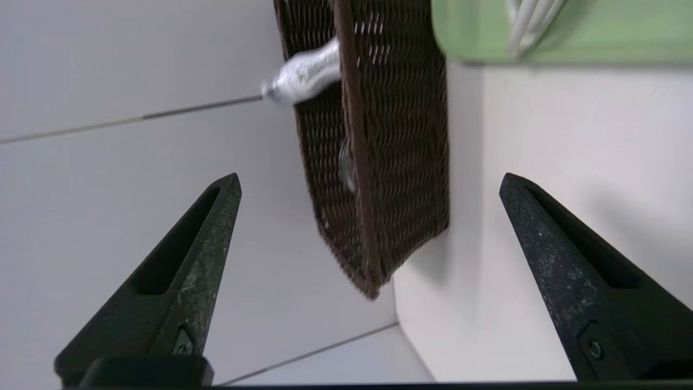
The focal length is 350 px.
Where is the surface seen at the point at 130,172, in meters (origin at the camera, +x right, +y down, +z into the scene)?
(-0.237, -0.022, 0.387)

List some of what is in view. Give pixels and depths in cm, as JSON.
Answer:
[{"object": "dark basket", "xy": [400, 163], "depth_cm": 28.5}]

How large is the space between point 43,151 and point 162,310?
0.40 metres

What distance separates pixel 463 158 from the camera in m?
0.29

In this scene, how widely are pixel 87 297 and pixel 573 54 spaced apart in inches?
20.80

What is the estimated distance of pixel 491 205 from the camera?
0.27 m

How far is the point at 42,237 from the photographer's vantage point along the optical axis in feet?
1.25

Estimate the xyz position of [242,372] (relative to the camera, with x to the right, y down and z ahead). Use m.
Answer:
(-0.153, 0.273, 0.528)

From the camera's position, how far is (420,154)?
0.976 feet

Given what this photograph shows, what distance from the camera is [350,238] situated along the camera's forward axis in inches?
15.49

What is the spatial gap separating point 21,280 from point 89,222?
9.9 centimetres

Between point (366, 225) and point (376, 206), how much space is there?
0.053 feet

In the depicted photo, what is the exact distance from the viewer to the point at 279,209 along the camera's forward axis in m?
0.46

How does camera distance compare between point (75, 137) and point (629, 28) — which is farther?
point (75, 137)

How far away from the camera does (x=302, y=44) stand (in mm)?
383

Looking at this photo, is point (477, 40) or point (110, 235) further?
point (110, 235)

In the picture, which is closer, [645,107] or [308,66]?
[645,107]

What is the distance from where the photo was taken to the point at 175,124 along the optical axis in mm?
385
